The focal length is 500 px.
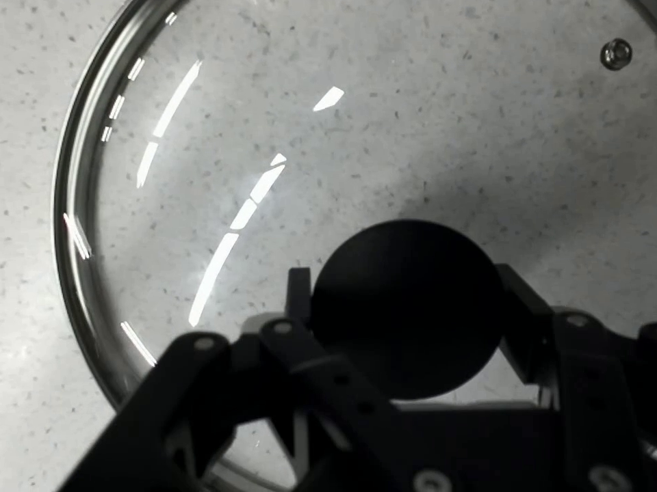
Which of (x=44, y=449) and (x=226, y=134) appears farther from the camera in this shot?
(x=44, y=449)

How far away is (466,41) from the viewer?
19.2 cm

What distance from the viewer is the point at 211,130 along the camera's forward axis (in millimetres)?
203

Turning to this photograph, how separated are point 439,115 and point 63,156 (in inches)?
6.09

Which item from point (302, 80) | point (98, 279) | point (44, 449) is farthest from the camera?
point (44, 449)

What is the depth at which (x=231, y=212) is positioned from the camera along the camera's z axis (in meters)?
0.211

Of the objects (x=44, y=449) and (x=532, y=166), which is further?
(x=44, y=449)

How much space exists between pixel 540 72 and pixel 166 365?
0.565ft

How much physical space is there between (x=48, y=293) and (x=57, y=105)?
84 mm

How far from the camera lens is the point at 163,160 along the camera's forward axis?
0.206 metres

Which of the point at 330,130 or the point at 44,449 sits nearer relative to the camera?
the point at 330,130

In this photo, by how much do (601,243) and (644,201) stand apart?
0.074ft

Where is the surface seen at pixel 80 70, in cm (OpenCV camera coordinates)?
(-10.1, -7.1, 19.8)

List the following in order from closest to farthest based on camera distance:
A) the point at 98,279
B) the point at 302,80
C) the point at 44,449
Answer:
the point at 302,80 < the point at 98,279 < the point at 44,449

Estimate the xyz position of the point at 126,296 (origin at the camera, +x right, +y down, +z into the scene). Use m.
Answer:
(-0.092, 0.023, 0.223)

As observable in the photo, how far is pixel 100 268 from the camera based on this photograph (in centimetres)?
22.0

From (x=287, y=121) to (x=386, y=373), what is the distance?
108 mm

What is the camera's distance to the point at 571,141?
200 mm

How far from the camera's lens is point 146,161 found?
0.678 ft

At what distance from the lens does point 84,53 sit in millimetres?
196

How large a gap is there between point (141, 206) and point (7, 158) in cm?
6.1

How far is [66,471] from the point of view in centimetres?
24.9

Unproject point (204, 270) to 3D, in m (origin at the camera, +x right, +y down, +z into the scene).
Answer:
(-0.055, 0.011, 0.219)
